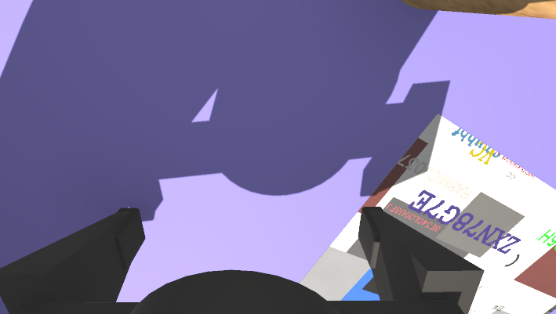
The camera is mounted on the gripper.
[INFO] the surface at [445, 40] or the surface at [452, 160] farther away: the surface at [452, 160]
[INFO] depth to the surface at [224, 77]: 126 mm
[INFO] the surface at [133, 99] depth: 125 mm
[INFO] which nearer the surface at [542, 196] vs the surface at [543, 109]: the surface at [543, 109]
[INFO] camera-to-surface at [328, 271] distance: 188 mm
[INFO] point-to-point distance the surface at [328, 271]–the surface at [224, 77]: 131 mm
